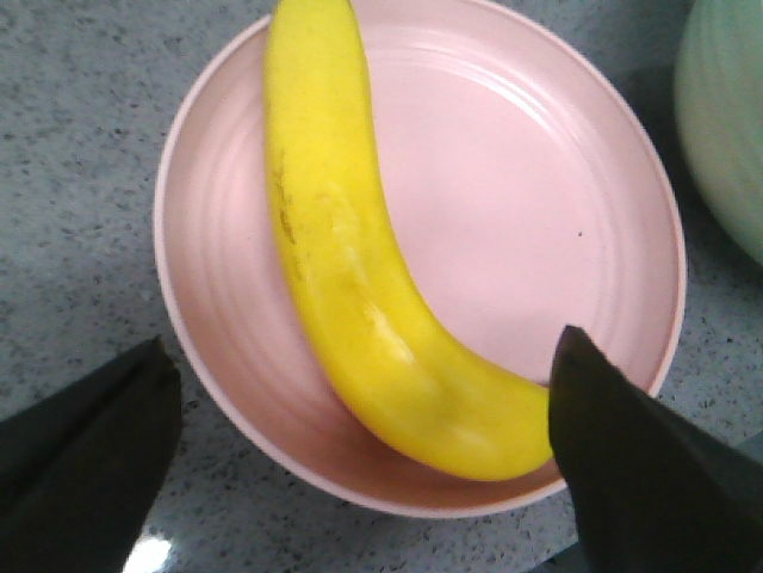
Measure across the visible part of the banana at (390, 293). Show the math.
True size ≈ 15.8 cm
Edge pixels: (266, 49), (485, 478)
Size in the image = sqrt((485 - 266)^2 + (478 - 49)^2) = 482 px
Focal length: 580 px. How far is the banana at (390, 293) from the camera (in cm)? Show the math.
Depth = focal length * true size / size in the image = 580 * 15.8 / 482 = 19.0 cm
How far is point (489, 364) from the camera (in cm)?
19.0
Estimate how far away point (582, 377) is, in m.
0.097
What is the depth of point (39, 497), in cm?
6.6
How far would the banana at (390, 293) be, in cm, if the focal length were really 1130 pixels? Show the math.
Depth = focal length * true size / size in the image = 1130 * 15.8 / 482 = 37.0 cm
